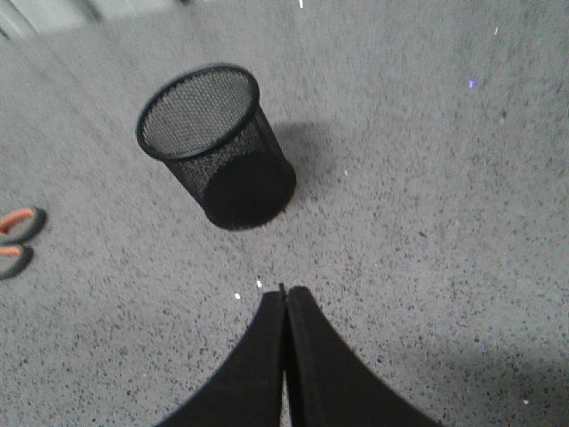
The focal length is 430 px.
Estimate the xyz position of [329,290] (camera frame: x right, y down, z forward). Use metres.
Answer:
(0.028, 0.057, 0.290)

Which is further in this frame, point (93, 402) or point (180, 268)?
point (180, 268)

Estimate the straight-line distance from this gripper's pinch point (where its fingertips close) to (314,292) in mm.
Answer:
178

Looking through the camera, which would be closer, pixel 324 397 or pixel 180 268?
pixel 324 397

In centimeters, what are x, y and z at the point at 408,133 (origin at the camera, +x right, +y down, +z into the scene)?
(9.5, -5.6, 34.5)

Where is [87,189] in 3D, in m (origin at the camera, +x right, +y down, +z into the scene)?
(-0.196, -0.015, 0.428)

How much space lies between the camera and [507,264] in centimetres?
26.4

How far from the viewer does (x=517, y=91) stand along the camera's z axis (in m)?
0.336

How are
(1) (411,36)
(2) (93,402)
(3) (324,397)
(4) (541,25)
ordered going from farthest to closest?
(1) (411,36) → (4) (541,25) → (2) (93,402) → (3) (324,397)

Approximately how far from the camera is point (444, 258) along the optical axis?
278 millimetres

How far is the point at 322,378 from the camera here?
72 millimetres

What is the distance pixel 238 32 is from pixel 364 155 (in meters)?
0.260

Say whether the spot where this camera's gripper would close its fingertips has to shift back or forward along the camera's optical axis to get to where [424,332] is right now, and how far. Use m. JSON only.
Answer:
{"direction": "forward", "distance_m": 0.140}

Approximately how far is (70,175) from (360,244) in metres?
0.315

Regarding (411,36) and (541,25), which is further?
(411,36)

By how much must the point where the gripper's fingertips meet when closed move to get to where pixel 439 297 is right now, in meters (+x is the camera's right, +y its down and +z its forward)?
(0.091, 0.025, 0.148)

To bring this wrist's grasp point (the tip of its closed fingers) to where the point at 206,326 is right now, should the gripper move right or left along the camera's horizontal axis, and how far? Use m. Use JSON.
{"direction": "left", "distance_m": 0.057}

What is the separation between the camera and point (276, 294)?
4.28 inches

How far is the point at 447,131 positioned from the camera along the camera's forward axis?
13.18 inches

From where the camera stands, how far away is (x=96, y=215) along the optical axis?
0.402 meters

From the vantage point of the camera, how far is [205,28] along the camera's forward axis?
1.776 ft

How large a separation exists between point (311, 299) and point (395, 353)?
17.3 centimetres

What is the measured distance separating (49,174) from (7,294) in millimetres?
137

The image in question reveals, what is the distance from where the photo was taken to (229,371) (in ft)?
0.248

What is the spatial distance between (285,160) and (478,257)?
6.28 inches

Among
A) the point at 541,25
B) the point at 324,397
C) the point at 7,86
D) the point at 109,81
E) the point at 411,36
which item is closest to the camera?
the point at 324,397

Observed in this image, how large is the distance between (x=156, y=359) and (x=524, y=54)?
14.38 inches
